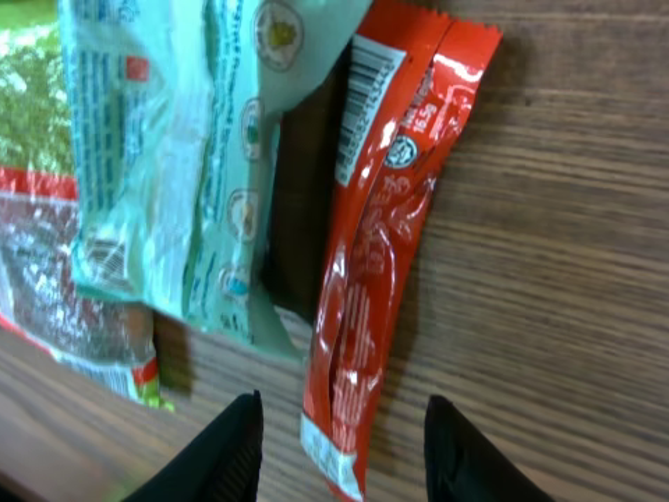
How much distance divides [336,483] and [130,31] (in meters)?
0.141

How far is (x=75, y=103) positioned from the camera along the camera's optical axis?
0.364ft

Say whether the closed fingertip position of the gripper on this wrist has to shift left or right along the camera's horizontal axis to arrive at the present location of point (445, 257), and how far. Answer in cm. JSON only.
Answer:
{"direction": "right", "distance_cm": 2.8}

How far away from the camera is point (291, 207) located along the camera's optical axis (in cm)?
13.7

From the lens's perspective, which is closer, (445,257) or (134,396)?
(445,257)

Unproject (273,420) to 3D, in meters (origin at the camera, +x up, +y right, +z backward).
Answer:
(-0.065, -0.023, -0.175)

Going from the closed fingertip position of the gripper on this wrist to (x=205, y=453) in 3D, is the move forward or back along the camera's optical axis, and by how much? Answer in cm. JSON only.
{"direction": "back", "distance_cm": 2.8}

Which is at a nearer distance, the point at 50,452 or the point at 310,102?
the point at 310,102

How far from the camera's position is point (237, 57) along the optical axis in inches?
3.43

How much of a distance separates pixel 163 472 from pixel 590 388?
104mm

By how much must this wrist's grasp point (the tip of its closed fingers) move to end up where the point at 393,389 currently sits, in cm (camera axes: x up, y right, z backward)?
(-1.0, 1.7, -4.9)

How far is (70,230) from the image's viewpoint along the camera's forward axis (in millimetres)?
147

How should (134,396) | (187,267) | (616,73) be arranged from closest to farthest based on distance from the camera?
(616,73) → (187,267) → (134,396)

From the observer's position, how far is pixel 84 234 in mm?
126

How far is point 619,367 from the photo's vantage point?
11.0 centimetres

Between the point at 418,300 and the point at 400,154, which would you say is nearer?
the point at 400,154

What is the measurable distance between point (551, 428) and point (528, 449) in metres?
0.010

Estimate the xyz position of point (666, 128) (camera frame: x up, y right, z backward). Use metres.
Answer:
(0.025, 0.068, -0.090)

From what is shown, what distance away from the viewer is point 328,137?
0.124m

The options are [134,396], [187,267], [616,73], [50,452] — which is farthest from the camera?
[50,452]

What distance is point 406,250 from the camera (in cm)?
11.8

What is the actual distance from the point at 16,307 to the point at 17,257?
0.031 m

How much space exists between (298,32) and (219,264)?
0.179ft

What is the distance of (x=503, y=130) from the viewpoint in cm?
10.4

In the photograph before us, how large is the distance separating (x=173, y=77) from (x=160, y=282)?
0.174ft

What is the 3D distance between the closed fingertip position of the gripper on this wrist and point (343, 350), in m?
0.033

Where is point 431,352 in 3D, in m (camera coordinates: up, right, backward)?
(-0.030, 0.029, -0.133)
